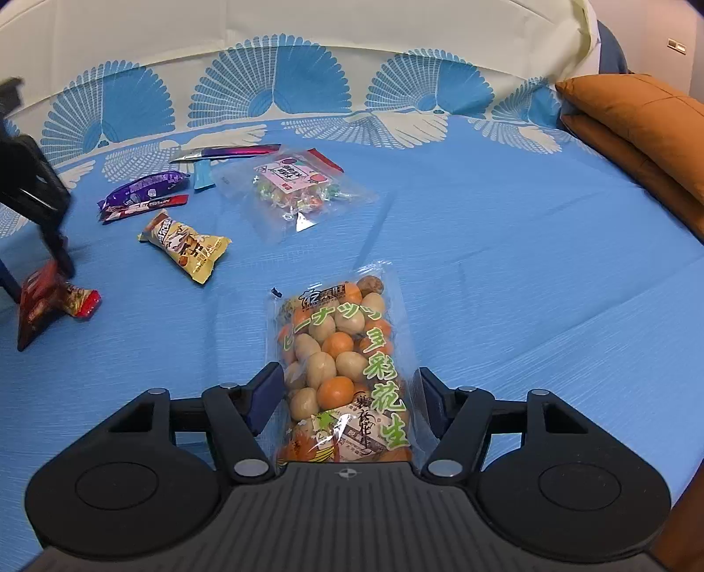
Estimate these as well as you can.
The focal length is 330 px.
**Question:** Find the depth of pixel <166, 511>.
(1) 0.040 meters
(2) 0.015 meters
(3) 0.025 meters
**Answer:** (1)

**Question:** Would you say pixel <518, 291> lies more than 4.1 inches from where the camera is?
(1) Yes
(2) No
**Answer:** (1)

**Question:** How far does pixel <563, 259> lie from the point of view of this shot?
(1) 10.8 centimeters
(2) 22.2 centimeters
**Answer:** (2)

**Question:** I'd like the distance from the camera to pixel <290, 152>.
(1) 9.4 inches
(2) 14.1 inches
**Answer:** (2)

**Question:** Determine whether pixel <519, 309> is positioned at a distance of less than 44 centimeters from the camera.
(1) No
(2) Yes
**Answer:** (2)

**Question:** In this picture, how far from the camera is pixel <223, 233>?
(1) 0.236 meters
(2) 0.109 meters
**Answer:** (1)

